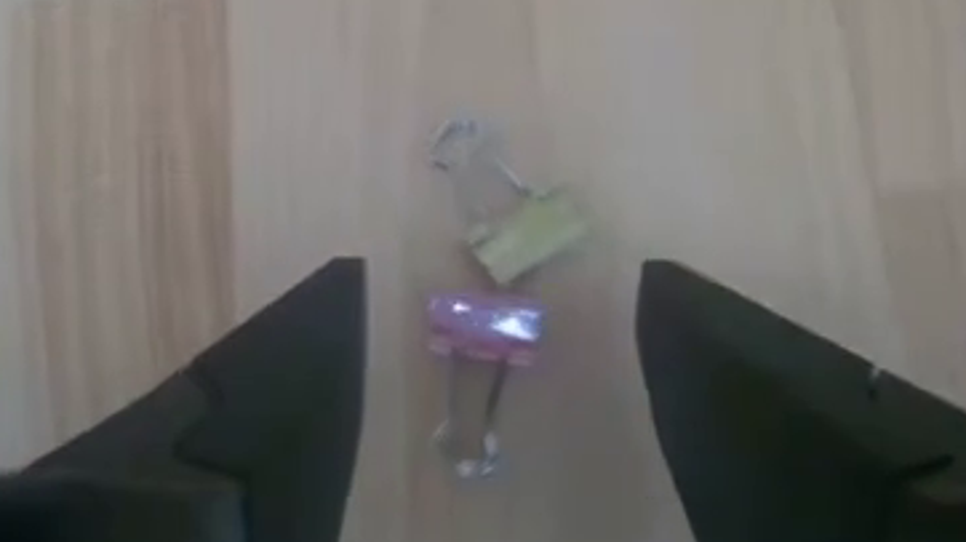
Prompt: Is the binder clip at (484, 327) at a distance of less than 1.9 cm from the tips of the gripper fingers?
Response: Yes.

